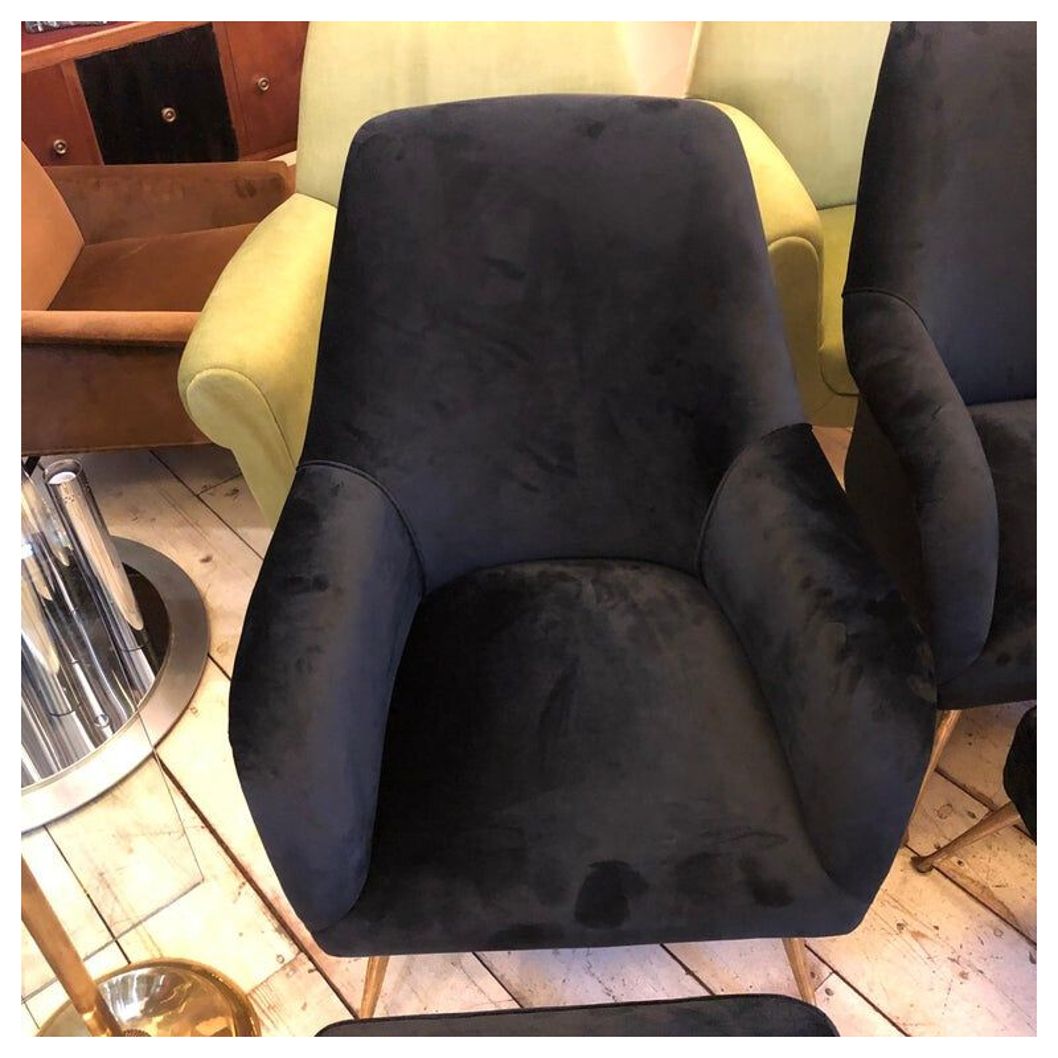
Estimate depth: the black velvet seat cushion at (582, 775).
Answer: About 149.7 centimetres.
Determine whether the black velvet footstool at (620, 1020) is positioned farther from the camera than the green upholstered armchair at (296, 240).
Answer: no
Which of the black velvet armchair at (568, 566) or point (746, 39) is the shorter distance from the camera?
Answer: Pretty sure it's the black velvet armchair at (568, 566).
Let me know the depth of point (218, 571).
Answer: 225.5 centimetres, roughly.
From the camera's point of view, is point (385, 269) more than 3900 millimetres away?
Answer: no
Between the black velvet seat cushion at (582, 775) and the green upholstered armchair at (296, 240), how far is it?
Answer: roughly 93.3 centimetres
